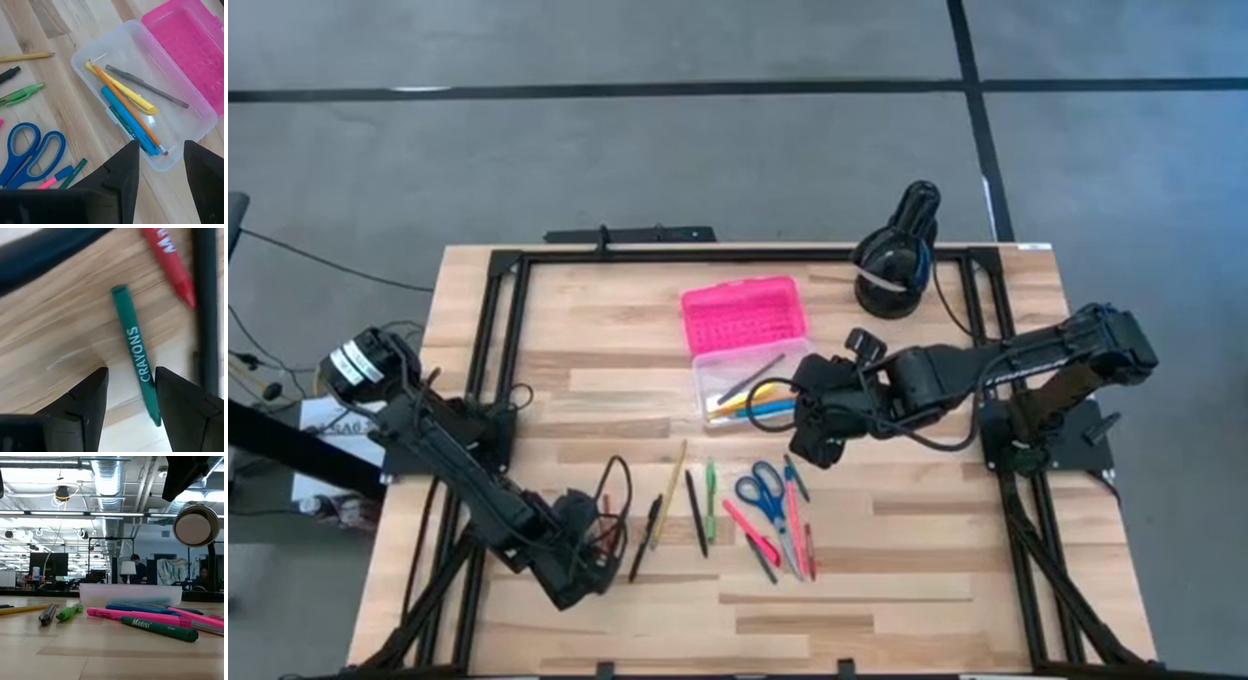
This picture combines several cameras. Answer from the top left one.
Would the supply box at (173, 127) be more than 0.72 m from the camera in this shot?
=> Nope
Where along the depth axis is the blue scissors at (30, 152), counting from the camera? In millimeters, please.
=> Estimated at 292 mm.
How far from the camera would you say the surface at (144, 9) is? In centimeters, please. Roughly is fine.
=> Depth: 38 cm.
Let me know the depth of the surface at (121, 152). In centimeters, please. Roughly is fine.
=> Somewhere near 9 cm.
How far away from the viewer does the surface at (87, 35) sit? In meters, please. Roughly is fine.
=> Depth: 0.35 m.
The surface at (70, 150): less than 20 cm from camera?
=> Nope
